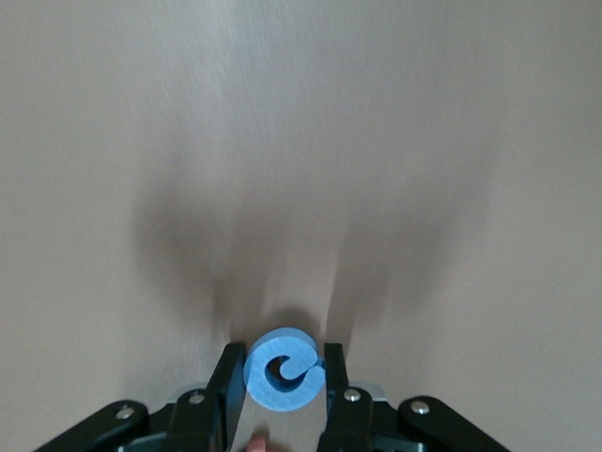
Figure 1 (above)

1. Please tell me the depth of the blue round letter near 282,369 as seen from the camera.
0.149 m
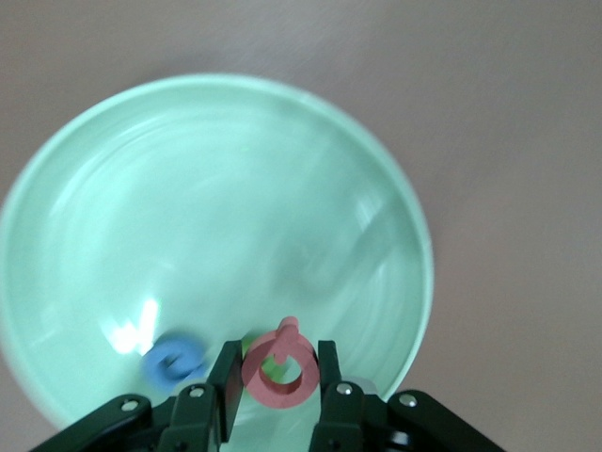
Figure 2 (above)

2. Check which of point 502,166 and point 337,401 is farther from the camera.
Point 502,166
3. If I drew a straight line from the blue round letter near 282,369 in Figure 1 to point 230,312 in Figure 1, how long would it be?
0.031 m
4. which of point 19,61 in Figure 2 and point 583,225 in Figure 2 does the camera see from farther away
Point 583,225 in Figure 2
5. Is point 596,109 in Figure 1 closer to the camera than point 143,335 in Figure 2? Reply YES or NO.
YES
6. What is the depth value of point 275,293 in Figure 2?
0.194 m
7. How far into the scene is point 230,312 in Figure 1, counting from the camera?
0.160 m
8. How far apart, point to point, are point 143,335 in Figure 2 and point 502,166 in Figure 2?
0.211 m
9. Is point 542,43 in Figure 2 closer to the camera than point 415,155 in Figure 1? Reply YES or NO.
NO
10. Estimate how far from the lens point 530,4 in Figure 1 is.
0.147 m
